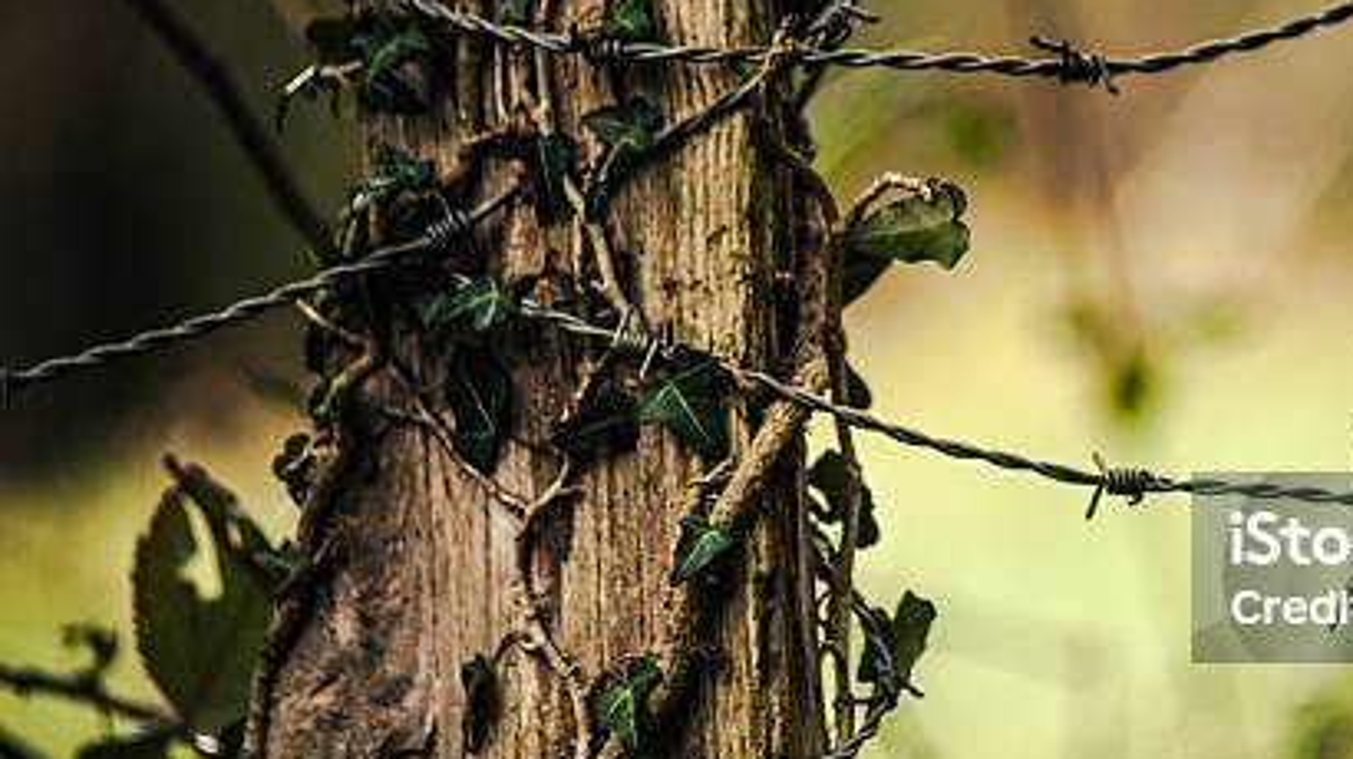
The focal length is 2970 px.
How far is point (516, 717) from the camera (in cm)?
86.7
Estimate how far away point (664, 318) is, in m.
0.863
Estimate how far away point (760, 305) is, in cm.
87.1
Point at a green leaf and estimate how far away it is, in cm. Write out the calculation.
Location: (199, 622)
Edge pixels: (193, 466), (209, 734)
Size in the image = √((209 − 193)² + (734 − 466)²) = 268 px
Actual size ≈ 10.0 cm
Depth = focal length × actual size ÷ size in the image = 2970 × 10.0 ÷ 268 = 110.8 cm
